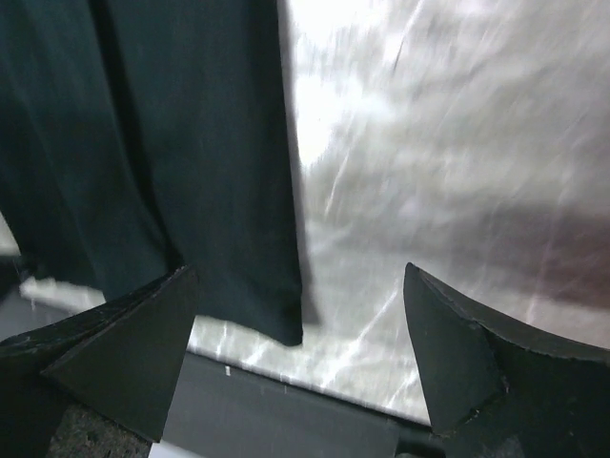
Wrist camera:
nearer the camera, the surface at [188, 400] or the black shirt near [171, 123]: the black shirt near [171, 123]
distance camera to the surface at [218, 203]: 19.5cm
the surface at [84, 200] camera distance: 22.1cm
the surface at [335, 320] depth estimate: 20.5cm
